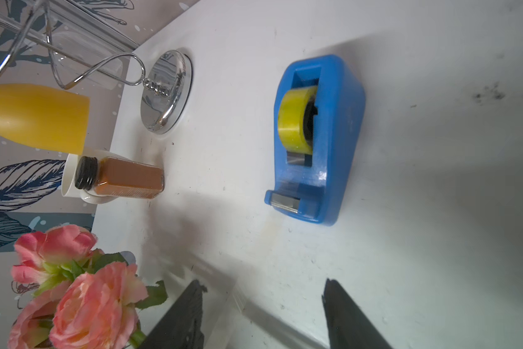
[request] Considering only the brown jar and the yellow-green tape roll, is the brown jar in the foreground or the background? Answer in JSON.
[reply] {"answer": "the background"}
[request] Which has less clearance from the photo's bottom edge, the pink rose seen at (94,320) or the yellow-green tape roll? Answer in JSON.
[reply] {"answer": "the pink rose"}
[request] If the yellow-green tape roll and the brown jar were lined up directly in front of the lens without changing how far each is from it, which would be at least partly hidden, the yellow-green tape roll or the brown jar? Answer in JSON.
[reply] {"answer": "the brown jar"}
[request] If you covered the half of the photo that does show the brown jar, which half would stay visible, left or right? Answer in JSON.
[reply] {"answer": "right"}
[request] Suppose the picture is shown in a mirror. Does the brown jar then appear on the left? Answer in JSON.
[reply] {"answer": "no"}
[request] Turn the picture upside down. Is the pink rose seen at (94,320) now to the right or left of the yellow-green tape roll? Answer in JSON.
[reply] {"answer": "right"}
